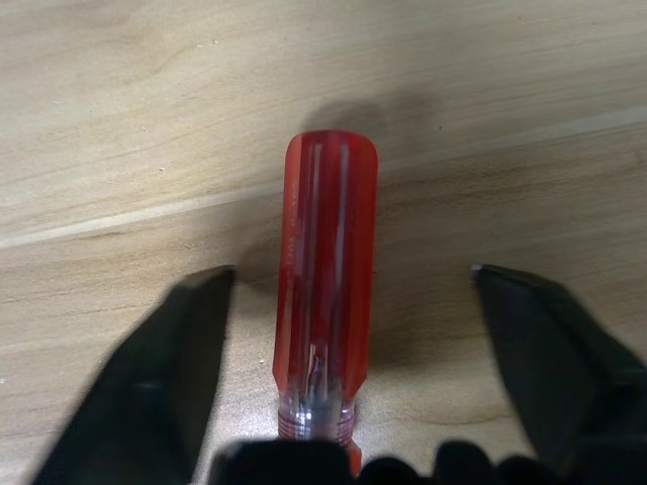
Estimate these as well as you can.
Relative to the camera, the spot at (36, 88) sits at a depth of 12 centimeters.
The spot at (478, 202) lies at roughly 11 centimeters from the camera.
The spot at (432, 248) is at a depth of 11 centimeters.
